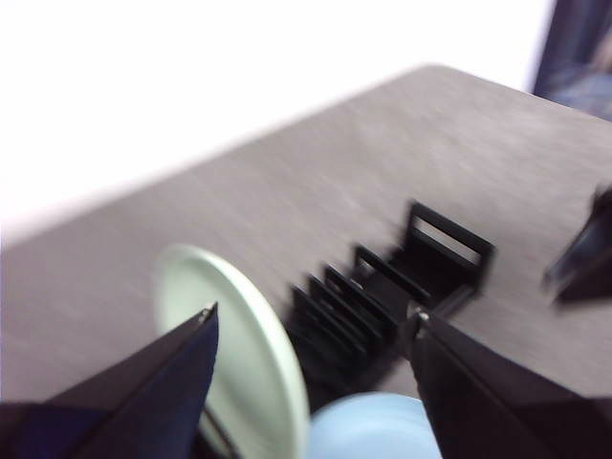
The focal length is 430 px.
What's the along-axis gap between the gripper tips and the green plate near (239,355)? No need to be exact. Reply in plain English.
Still 205 mm.

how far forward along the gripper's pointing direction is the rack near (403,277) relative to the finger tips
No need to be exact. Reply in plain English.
309 mm or so.

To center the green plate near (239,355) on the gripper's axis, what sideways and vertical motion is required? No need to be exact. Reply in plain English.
You'd move 65 mm to the left and 166 mm down.

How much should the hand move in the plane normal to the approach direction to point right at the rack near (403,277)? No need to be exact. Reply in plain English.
In the gripper frame, pointing the fingers straight at the rack near (403,277) calls for a shift of 97 mm to the right and 142 mm down.

